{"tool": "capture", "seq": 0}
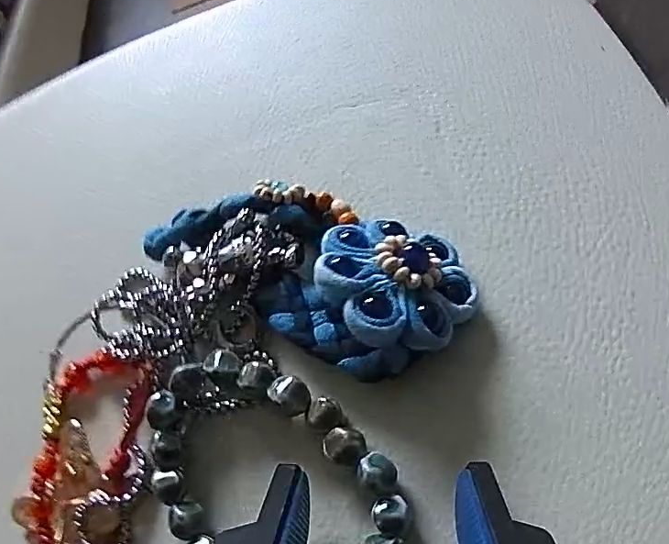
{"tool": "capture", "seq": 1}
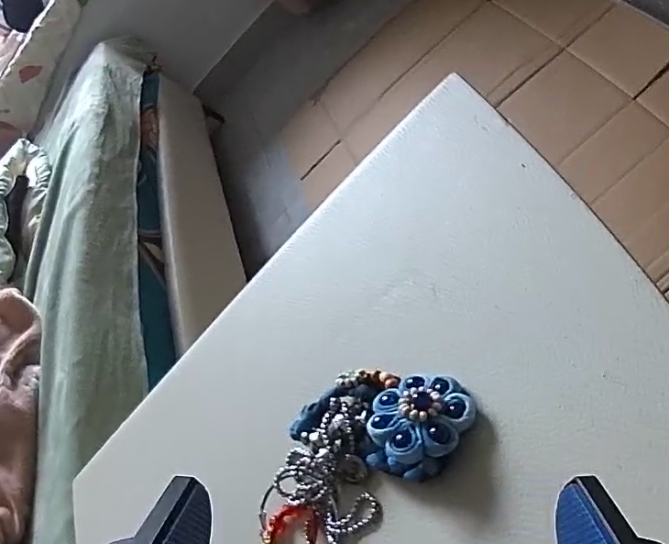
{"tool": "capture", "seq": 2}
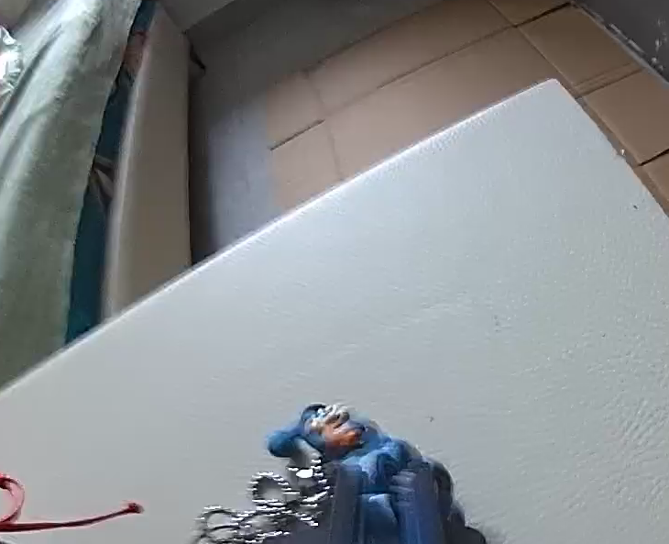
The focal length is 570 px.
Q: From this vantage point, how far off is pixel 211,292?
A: 27.2 cm
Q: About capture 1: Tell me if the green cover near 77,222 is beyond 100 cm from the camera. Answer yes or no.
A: no
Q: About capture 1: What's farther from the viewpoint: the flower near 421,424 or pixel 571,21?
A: pixel 571,21
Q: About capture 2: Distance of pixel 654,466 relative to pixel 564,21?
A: 102.6 cm
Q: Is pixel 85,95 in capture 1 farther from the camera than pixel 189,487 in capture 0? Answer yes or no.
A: yes
